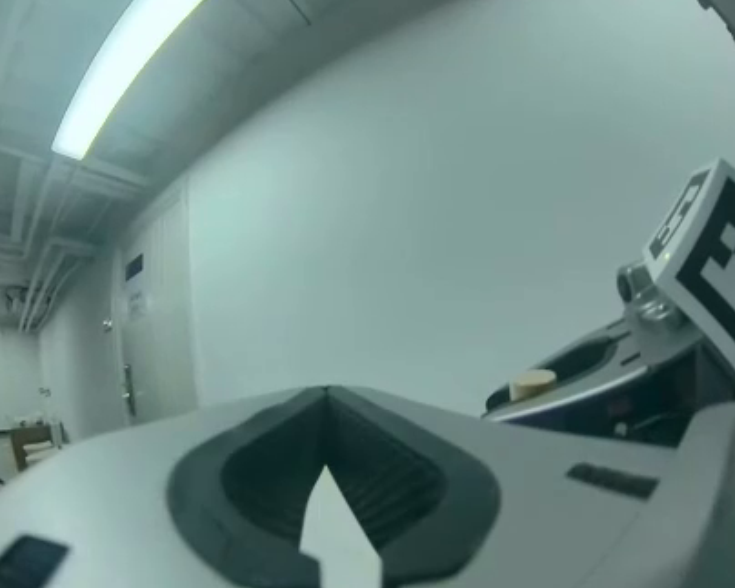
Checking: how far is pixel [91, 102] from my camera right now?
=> About 0.382 m.
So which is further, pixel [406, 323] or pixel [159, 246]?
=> Pixel [159, 246].
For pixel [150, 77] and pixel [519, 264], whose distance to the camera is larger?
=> Pixel [150, 77].
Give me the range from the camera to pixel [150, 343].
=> About 0.829 m.
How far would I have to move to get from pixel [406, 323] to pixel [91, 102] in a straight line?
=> About 0.954 m.
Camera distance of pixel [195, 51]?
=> About 0.590 m.
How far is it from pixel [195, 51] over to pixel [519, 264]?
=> About 1.132 m.
